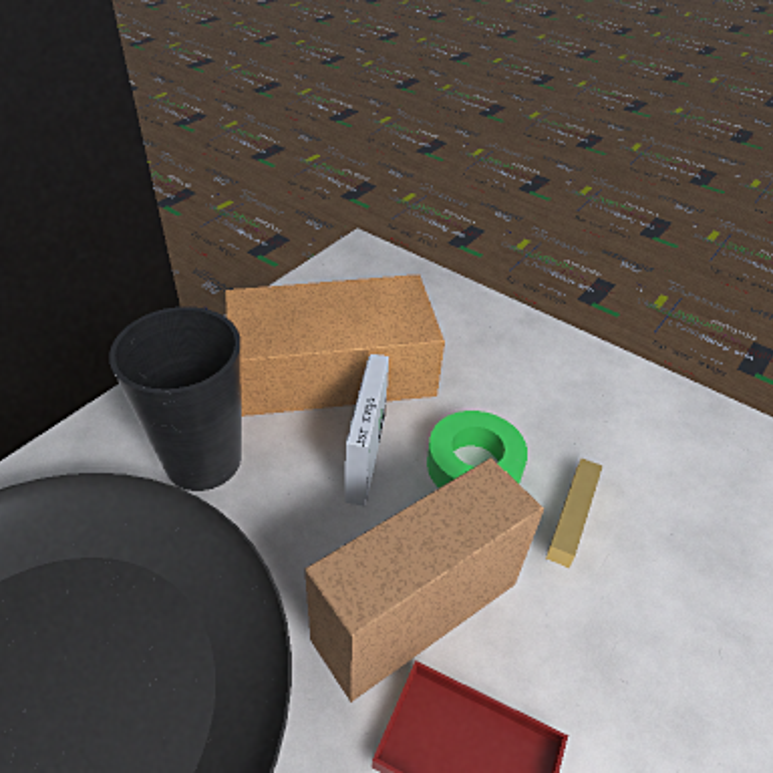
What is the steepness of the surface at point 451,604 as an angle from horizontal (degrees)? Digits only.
90

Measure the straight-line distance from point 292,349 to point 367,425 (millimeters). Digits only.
82

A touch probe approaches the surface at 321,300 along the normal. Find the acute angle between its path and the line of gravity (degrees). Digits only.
0

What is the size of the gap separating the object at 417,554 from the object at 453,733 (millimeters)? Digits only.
4

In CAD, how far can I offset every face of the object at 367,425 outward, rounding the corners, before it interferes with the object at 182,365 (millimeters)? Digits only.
64

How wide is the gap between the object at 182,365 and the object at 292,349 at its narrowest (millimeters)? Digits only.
10

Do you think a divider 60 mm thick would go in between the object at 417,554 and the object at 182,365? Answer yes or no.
Yes

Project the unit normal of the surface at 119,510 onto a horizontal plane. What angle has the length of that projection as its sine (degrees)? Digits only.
34

